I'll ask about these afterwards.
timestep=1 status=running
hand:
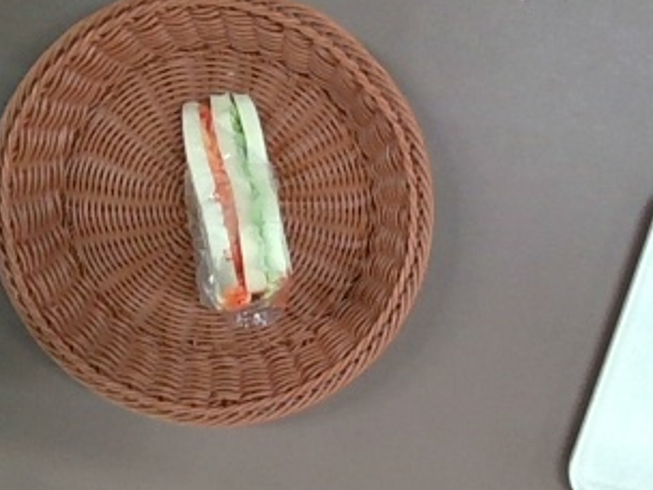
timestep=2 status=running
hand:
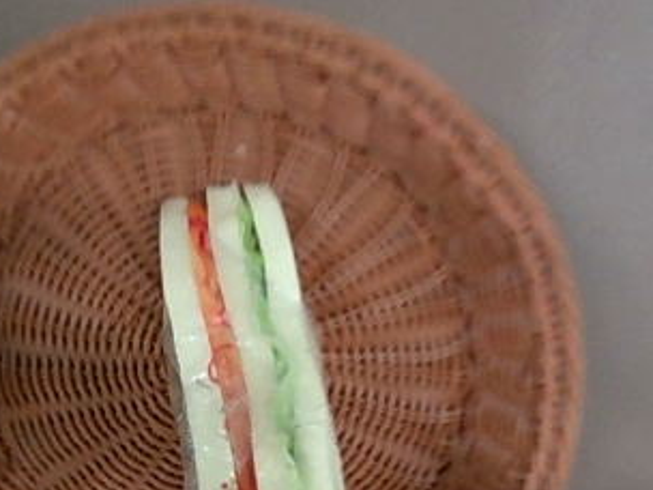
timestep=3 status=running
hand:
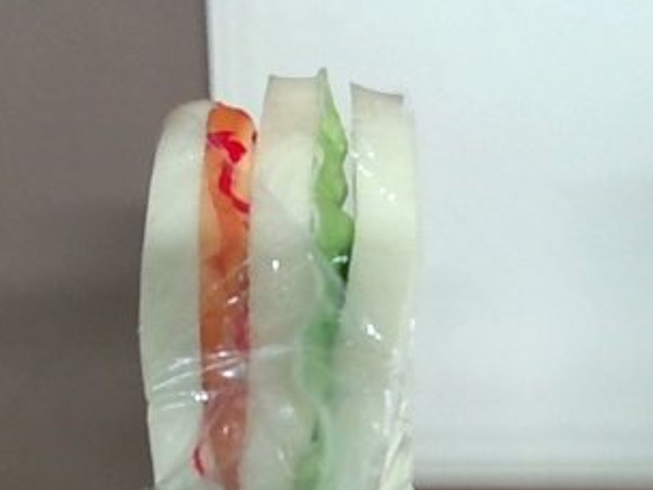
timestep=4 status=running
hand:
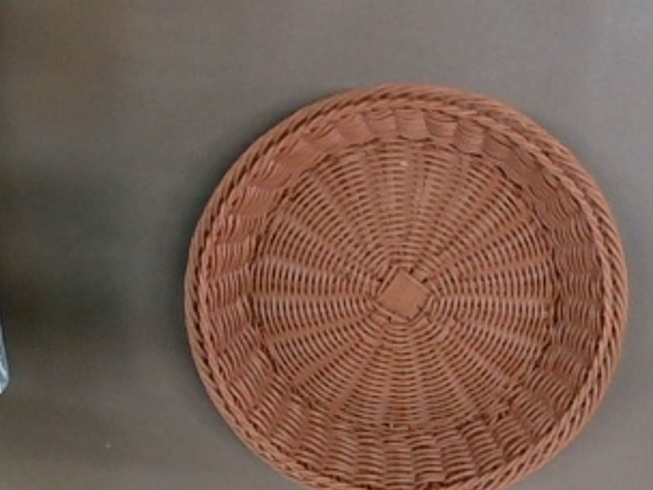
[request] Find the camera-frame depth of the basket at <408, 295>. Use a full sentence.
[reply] By my estimate, the basket at <408, 295> is 59.0 centimeters from the camera.
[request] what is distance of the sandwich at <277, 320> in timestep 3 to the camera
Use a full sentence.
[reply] The image puts the sandwich at <277, 320> in timestep 3 at a depth of 13.9 centimeters.
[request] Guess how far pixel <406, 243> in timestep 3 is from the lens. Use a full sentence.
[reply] Seen from the camera, pixel <406, 243> in timestep 3 lies at a depth of 15.4 centimeters.
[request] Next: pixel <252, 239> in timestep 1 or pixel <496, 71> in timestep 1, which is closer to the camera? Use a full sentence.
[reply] Looking at pixel <252, 239> in timestep 1 and pixel <496, 71> in timestep 1, what sits nearer the lens is pixel <252, 239> in timestep 1.
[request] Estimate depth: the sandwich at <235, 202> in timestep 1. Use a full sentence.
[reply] The sandwich at <235, 202> in timestep 1 sits 51.2 centimeters from the camera.
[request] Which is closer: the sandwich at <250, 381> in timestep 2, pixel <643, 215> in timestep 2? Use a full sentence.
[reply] Of the sandwich at <250, 381> in timestep 2 and pixel <643, 215> in timestep 2, the shallower in depth is the sandwich at <250, 381> in timestep 2.
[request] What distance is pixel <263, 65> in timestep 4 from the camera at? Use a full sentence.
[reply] Pixel <263, 65> in timestep 4 sits 58.0 centimeters from the camera.
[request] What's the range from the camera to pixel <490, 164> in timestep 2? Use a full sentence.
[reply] The estimated depth of pixel <490, 164> in timestep 2 from the camera is 31.1 centimeters.
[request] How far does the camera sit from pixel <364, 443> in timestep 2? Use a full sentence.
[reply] From the lens, pixel <364, 443> in timestep 2 is about 36.7 centimeters away.
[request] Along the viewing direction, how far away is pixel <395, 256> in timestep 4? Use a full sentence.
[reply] The camera depth at pixel <395, 256> in timestep 4 is 58.4 centimeters.
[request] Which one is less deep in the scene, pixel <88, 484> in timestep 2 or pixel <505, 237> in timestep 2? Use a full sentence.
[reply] Comparing pixel <88, 484> in timestep 2 and pixel <505, 237> in timestep 2, the smaller distance from the camera belongs to pixel <505, 237> in timestep 2.
